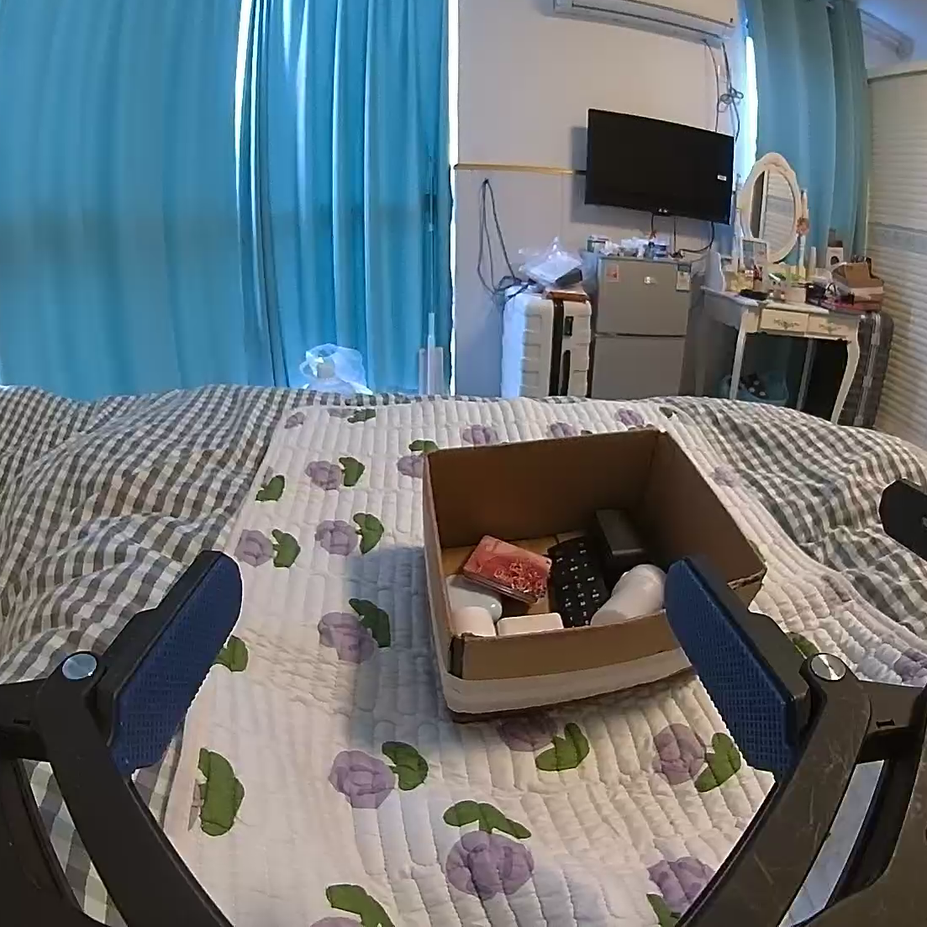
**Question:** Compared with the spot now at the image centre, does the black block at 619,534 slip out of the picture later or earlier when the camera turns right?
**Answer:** later

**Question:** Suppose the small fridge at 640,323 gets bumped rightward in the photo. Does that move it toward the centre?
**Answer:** no

